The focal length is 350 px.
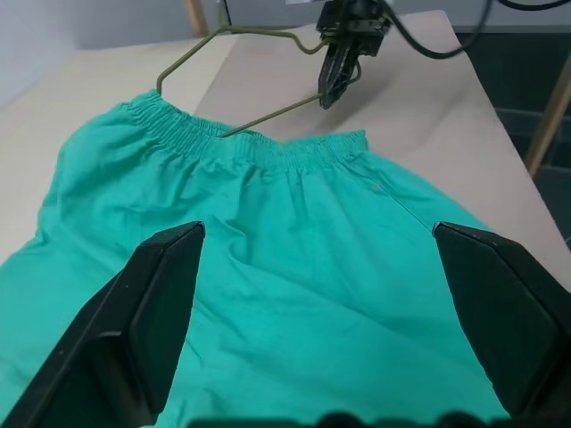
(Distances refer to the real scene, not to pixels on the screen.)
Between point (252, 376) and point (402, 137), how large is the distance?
28.8 centimetres

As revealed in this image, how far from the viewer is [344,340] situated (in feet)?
0.733

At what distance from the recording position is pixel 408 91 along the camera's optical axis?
0.442 m

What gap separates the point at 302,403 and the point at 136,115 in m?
0.273

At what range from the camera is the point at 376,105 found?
42.9 centimetres

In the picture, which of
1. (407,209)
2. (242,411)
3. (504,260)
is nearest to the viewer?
(504,260)

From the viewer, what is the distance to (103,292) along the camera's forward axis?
0.220 ft

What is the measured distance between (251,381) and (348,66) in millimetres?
321

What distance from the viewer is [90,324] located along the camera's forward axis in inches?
2.40

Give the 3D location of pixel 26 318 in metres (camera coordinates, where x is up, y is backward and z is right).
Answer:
(-0.080, -0.266, -0.198)

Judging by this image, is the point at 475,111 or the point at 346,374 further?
the point at 475,111

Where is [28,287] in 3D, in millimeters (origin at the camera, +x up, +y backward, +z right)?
(-59, -284, -210)

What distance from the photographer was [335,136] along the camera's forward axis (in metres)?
0.352

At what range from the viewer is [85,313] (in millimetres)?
64

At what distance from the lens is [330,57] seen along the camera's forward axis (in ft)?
1.235

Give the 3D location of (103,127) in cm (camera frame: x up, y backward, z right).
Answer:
(7.9, -30.7, -15.9)

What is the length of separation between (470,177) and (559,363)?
29.6cm

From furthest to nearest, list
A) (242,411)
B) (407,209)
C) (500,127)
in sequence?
(500,127), (407,209), (242,411)

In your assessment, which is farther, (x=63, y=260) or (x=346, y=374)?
(x=63, y=260)

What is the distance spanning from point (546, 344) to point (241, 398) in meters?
0.184

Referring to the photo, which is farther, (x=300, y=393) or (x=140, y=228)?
(x=140, y=228)

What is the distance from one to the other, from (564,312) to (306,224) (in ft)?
0.778

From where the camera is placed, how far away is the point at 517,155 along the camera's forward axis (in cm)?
33.3
